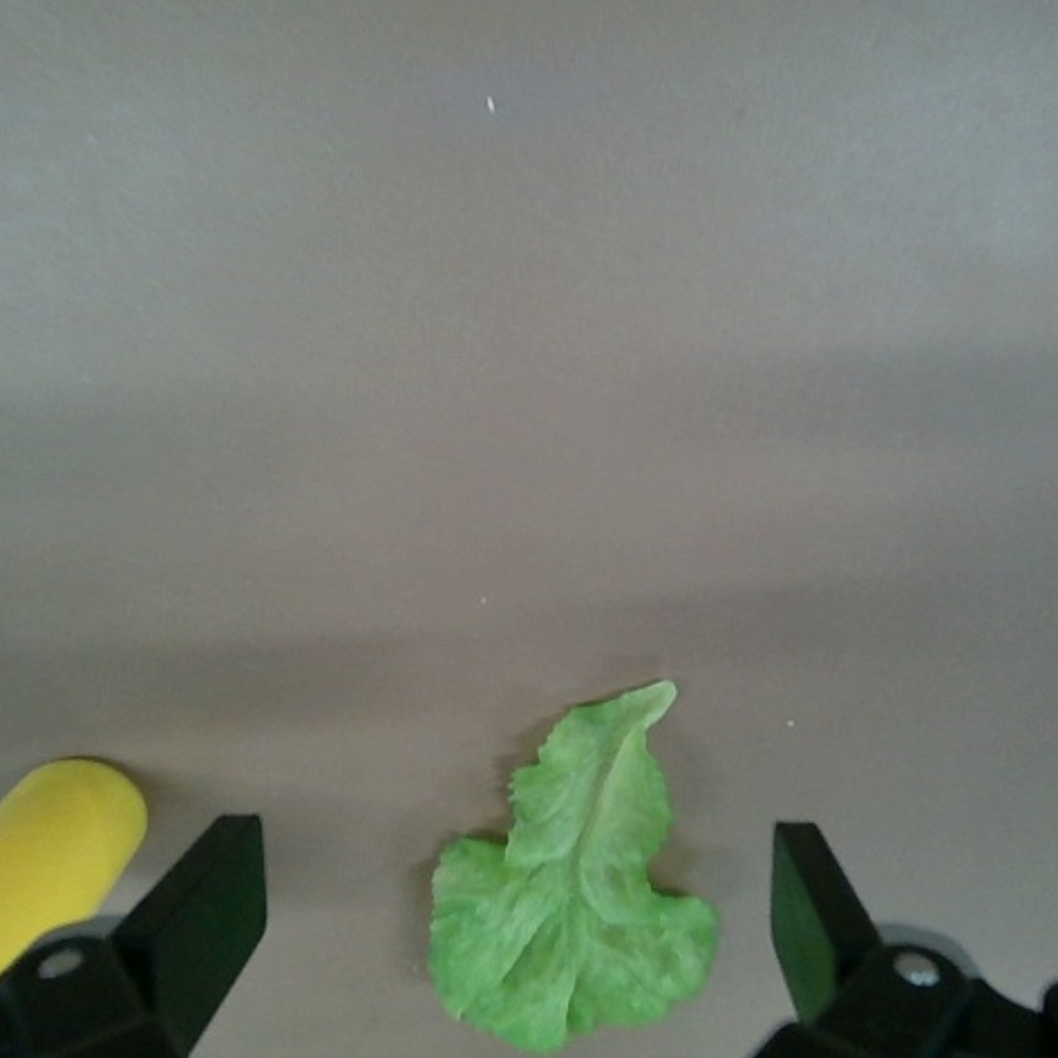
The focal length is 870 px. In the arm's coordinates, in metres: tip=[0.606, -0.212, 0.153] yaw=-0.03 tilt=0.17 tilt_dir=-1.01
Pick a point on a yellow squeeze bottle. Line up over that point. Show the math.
Yellow squeeze bottle: at (7, 868)
Going straight down, the gripper lands at: (507, 583)
Gap right in the image ≈ -0.157 m
Gap up in the image ≈ -0.070 m
Image right, in the arm's axes = (cos(yaw), sin(yaw)) = (cos(-0.03), sin(-0.03)) = (1.000, -0.030)
Image up, in the arm's axes = (-sin(yaw), cos(yaw)) = (0.030, 1.000)
Move = gap right × image right + gap up × image up = -0.157 × (1.000, -0.030) + (-0.070) × (0.030, 1.000) = (-0.159, -0.065) m
Goal = tip + move = (0.606, -0.212) + (-0.159, -0.065) = (0.447, -0.277) m
Length of the move = √((-0.159)² + (-0.065)²) = 0.172 m
Lined up before moving (within 0.02 m)? 0.172 ≥ 0.02, so no
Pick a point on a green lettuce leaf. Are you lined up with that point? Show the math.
Green lettuce leaf: at (578, 880)
Going straight down, the gripper lands at: (507, 583)
Gap right in the image ≈ 0.024 m
Gap up in the image ≈ -0.121 m
Image right, in the arm's axes = (cos(yaw), sin(yaw)) = (cos(-0.03), sin(-0.03)) = (1.000, -0.030)
Image up, in the arm's axes = (-sin(yaw), cos(yaw)) = (0.030, 1.000)
Move = gap right × image right + gap up × image up = 0.024 × (1.000, -0.030) + (-0.121) × (0.030, 1.000) = (0.020, -0.122) m
Goal = tip + move = (0.606, -0.212) + (0.020, -0.122) = (0.626, -0.334) m
Length of the move = √(0.020² + (-0.122)²) = 0.124 m
Lined up (within 0.02 m)? 0.124 ≥ 0.02, so no
